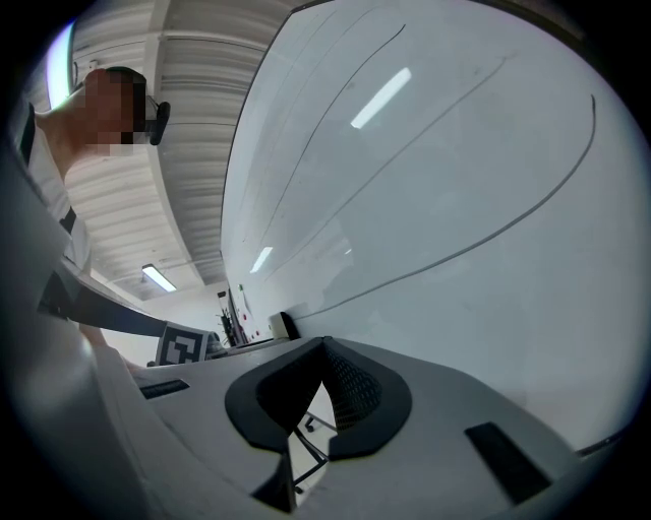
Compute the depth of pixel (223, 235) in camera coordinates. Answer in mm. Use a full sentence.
In this image, the depth of pixel (223, 235) is roughly 802 millimetres.

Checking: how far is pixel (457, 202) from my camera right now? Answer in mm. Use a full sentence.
In this image, the depth of pixel (457, 202) is roughly 74 millimetres.

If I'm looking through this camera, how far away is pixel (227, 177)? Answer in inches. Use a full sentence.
The estimated depth of pixel (227, 177) from the camera is 22 inches.

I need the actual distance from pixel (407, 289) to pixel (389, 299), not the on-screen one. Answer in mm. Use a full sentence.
A string stretched from pixel (407, 289) to pixel (389, 299) would measure 19 millimetres.

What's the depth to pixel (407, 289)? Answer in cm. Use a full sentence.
The depth of pixel (407, 289) is 11 centimetres.

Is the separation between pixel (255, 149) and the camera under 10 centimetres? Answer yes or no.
No

